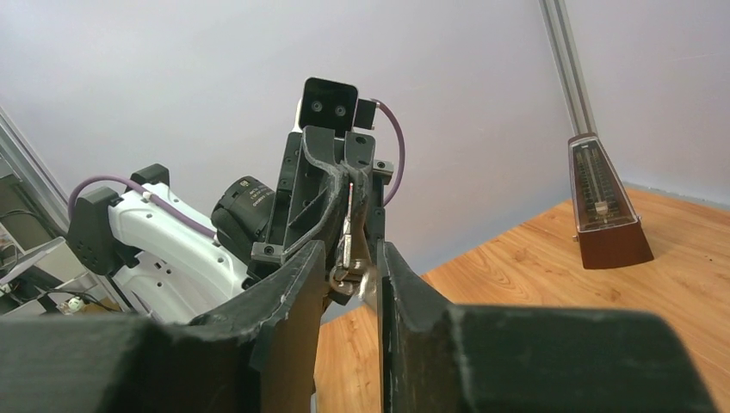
What's the camera's distance to the spot at <88, 354> (millimeters)?
Answer: ~32mm
What's the camera's distance to the spot at <653, 144> (millimeters)?
Answer: ~676mm
What's the camera's distance to the spot at <265, 76> (millimeters)?
Answer: ~690mm
What's the camera's distance to the spot at <254, 226> (millimeters)?
Answer: ~299mm
